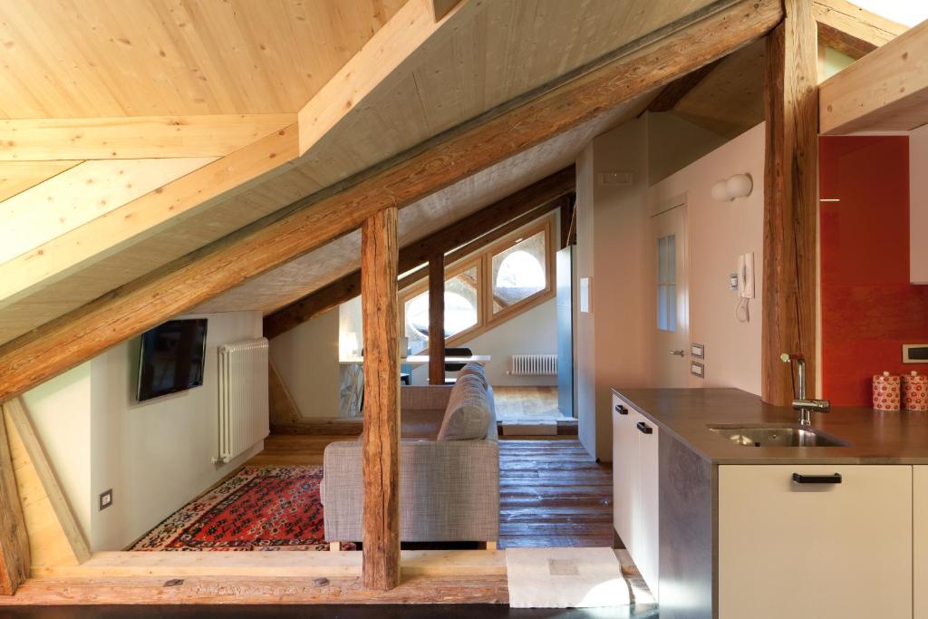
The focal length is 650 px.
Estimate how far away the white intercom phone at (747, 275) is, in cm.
325.2
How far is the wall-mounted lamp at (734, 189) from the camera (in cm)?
331.2
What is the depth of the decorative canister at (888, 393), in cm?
274.6
